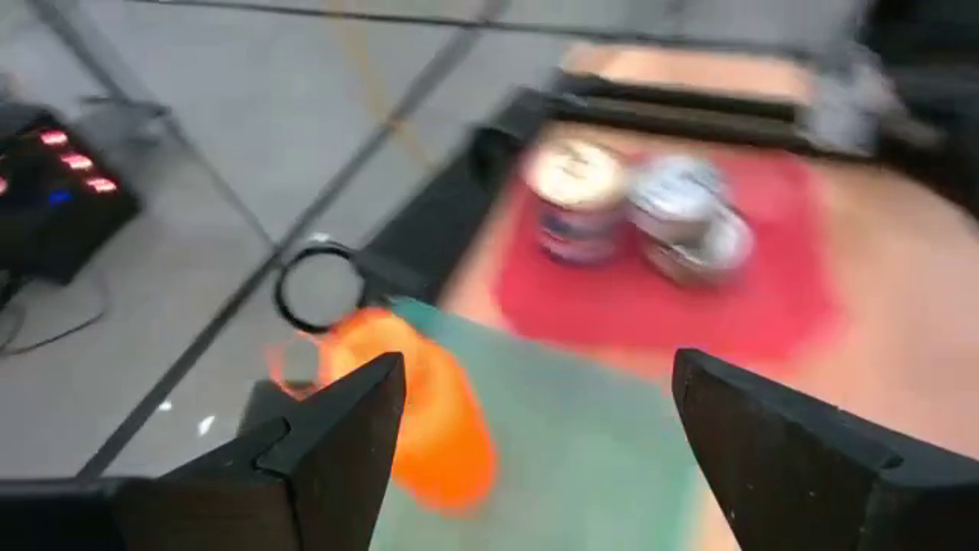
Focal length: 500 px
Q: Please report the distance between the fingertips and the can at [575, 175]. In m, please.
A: 0.340 m
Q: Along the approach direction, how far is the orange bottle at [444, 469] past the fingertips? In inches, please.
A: 4.9 in
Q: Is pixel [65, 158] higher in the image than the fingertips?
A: yes
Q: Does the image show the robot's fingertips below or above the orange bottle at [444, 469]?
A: above
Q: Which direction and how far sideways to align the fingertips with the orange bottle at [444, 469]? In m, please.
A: left: 0.038 m
